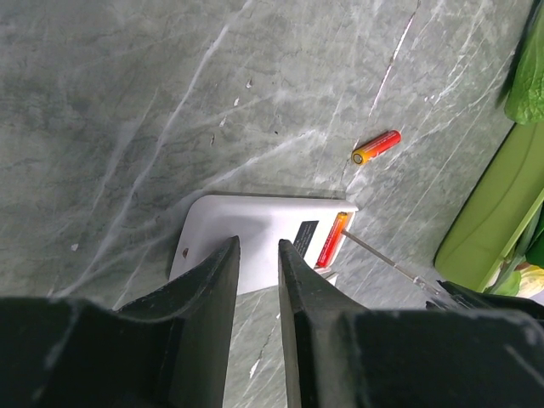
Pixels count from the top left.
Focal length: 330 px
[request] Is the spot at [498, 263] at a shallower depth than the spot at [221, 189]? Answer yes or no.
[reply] no
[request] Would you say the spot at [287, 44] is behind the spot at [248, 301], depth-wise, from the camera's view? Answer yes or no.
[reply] no
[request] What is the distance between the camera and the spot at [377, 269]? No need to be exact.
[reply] approx. 37 centimetres
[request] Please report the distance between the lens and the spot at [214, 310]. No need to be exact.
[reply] approx. 10 centimetres
